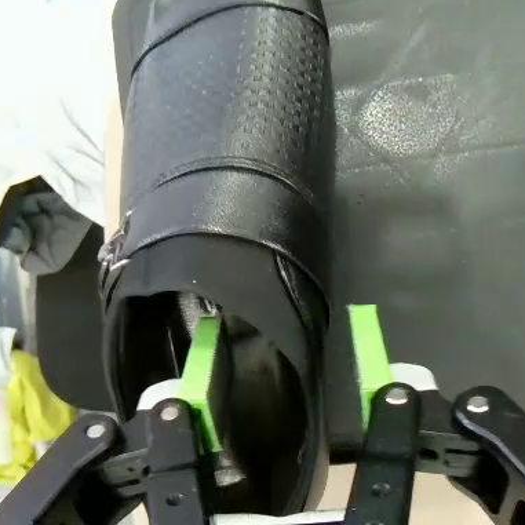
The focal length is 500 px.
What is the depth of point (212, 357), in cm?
12.4
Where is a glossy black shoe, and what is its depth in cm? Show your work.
Location: (229, 128)
Opposite edges: (122, 201), (329, 207)
Span in pixels = √((329 - 122)² + (207 - 201)²) = 207 px
Actual span ≈ 7.2 cm
Depth = focal length × actual span / span in pixels = 500 × 7.2 / 207 = 17.4 cm
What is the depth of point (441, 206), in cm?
21.2
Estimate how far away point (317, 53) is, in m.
0.185
